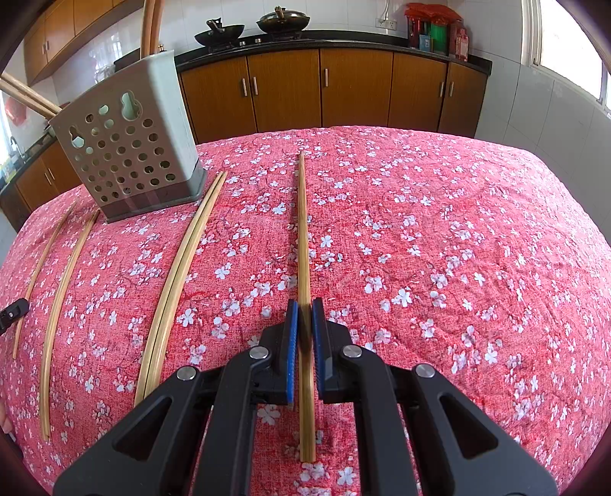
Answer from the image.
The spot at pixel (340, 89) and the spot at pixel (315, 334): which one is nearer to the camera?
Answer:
the spot at pixel (315, 334)
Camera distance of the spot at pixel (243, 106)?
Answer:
1067 mm
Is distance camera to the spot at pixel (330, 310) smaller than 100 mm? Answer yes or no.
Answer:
no
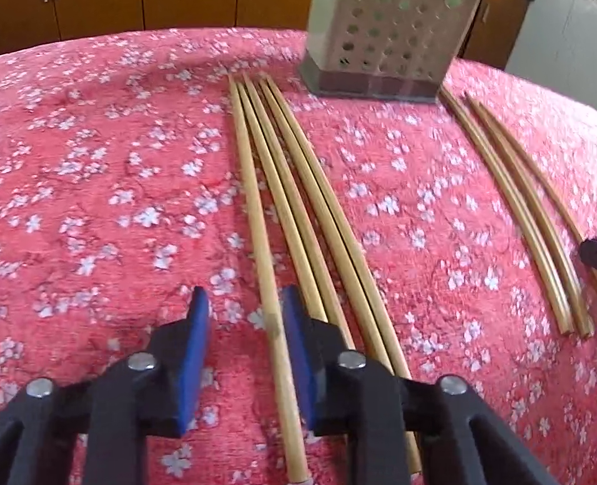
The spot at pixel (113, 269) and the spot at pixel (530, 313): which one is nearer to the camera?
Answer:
the spot at pixel (113, 269)
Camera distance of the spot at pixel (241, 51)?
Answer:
267 mm
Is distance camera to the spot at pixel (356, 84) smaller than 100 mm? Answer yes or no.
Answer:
no
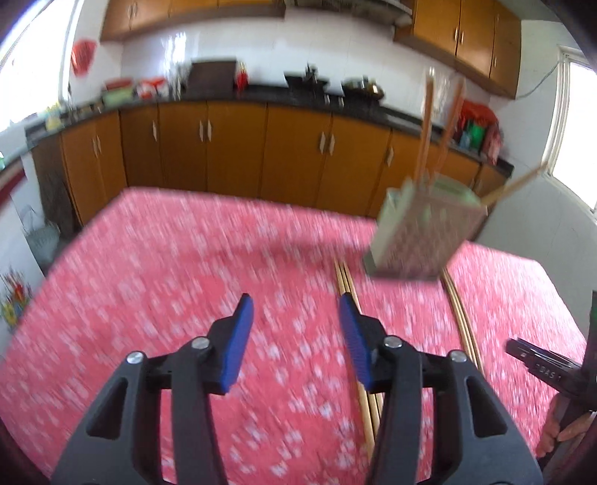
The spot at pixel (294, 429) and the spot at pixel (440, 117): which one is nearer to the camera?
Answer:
the spot at pixel (294, 429)
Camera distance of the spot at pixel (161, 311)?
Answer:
197 mm
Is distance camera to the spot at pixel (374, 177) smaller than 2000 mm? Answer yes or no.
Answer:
yes
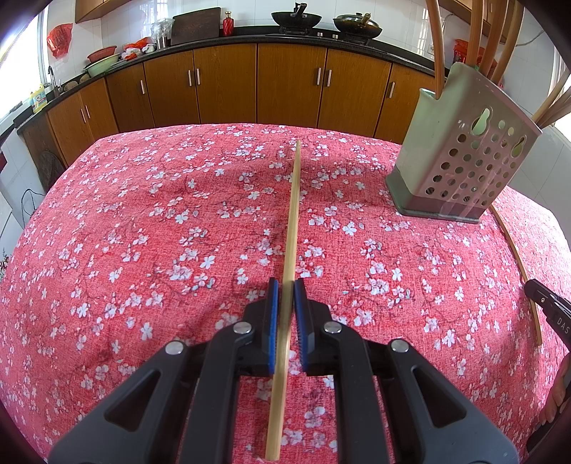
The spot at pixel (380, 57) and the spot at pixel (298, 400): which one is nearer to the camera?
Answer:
the spot at pixel (298, 400)
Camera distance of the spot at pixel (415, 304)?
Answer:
120 mm
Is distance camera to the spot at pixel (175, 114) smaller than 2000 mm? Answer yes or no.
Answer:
yes
